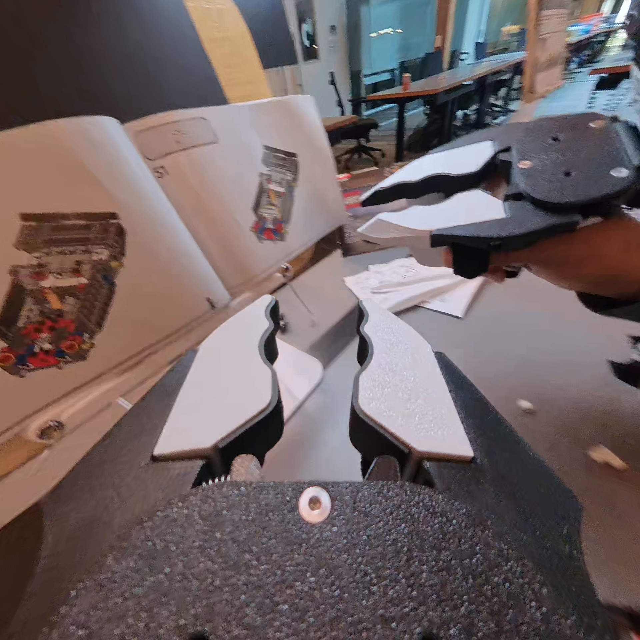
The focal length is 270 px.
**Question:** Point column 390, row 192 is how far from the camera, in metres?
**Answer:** 0.203 metres.

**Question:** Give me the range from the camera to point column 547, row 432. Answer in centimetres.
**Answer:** 26.1 centimetres.

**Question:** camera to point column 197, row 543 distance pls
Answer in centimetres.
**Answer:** 4.4 centimetres.

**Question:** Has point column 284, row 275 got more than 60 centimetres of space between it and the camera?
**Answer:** No.

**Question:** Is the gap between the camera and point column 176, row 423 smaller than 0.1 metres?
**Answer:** Yes.

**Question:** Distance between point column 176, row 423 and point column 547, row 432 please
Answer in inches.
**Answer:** 13.1 inches.

